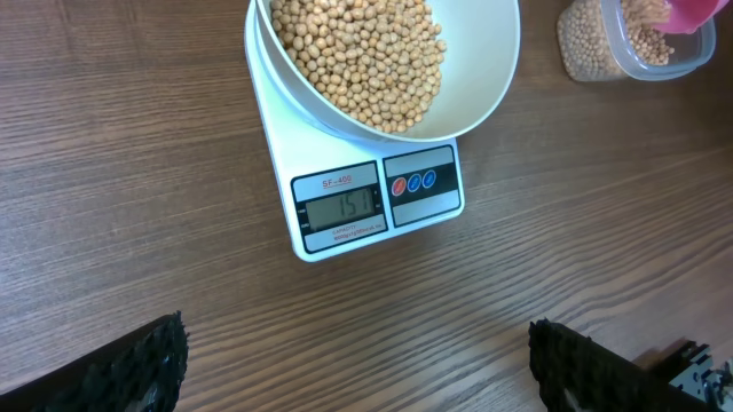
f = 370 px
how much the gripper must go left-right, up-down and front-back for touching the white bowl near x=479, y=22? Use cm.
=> Right 7.8 cm; up 7.5 cm; forward 21.8 cm.
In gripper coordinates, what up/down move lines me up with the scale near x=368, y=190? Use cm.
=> Down 4.0 cm.
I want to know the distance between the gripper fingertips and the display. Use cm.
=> Approx. 18.2 cm.
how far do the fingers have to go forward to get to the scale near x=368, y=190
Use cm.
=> Approx. 18.6 cm.
